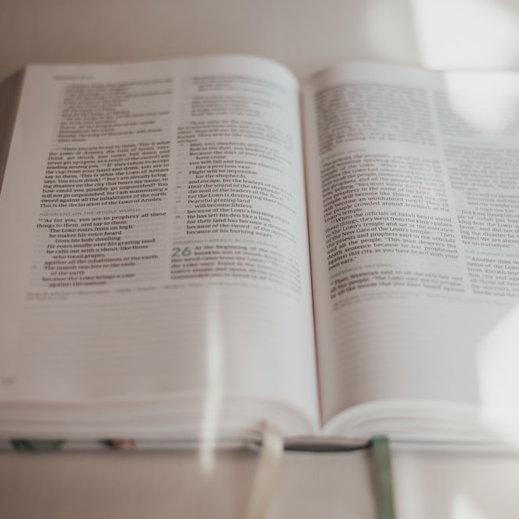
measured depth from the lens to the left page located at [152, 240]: 40.2cm
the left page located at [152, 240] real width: 16.2cm
